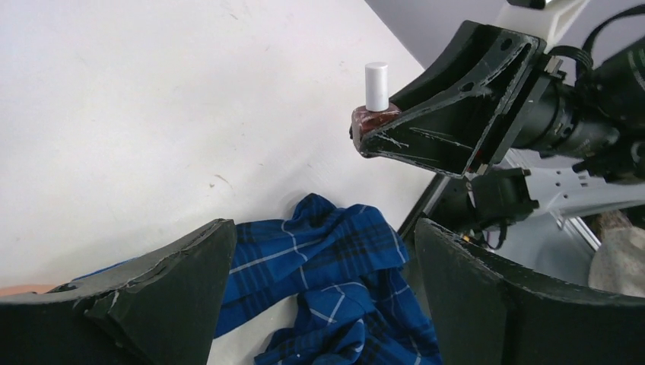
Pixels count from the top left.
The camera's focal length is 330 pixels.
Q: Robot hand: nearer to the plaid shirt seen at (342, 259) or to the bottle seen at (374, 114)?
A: It would be the bottle.
